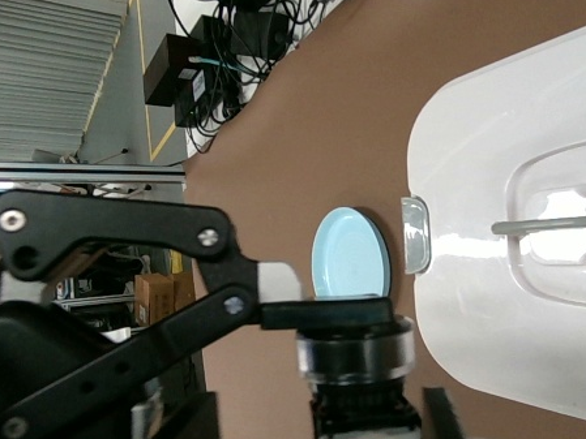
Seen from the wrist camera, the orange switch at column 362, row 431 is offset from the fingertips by 1.3 cm right.
